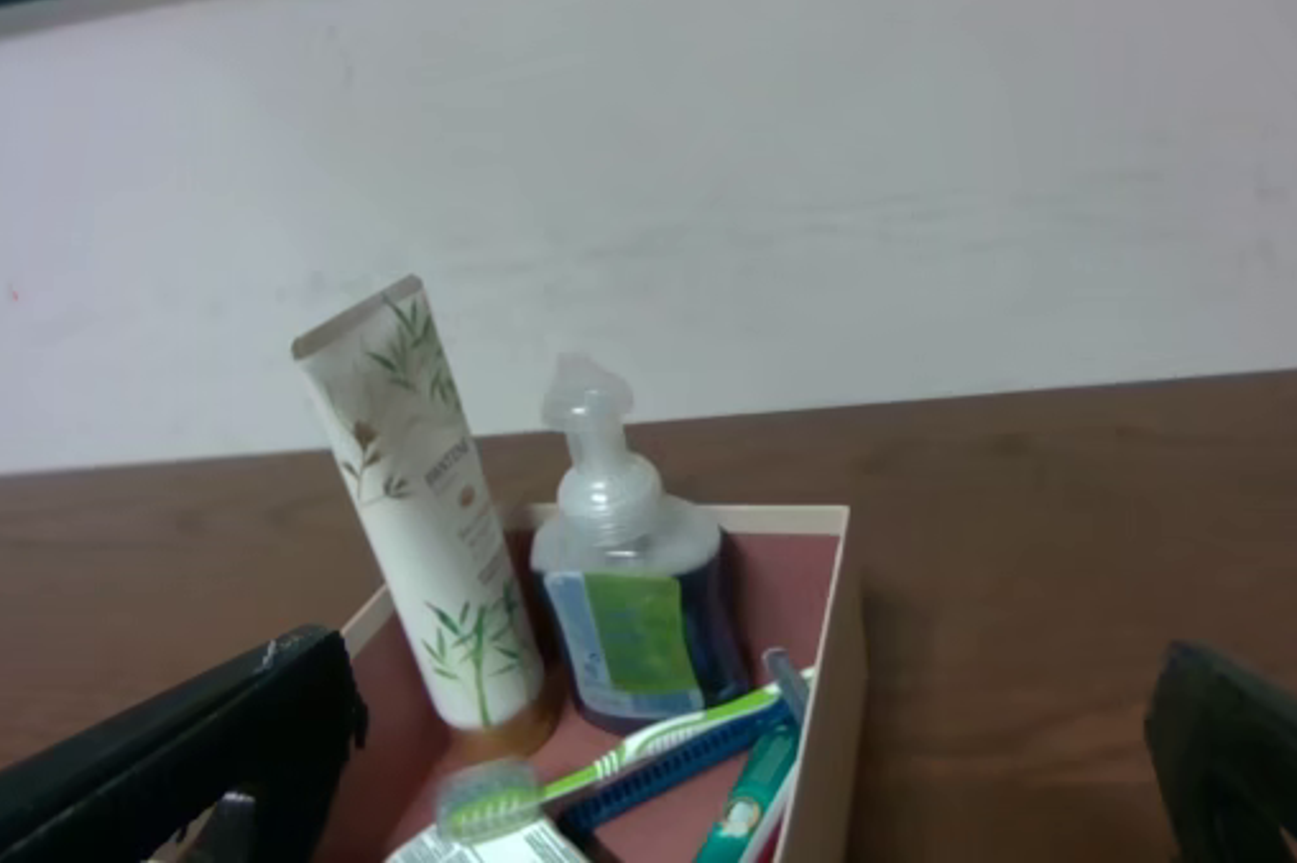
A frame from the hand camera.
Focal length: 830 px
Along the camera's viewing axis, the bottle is 32.8 cm out.
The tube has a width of 4.9 cm.
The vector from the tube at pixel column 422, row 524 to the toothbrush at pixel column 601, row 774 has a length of 11.6 cm.
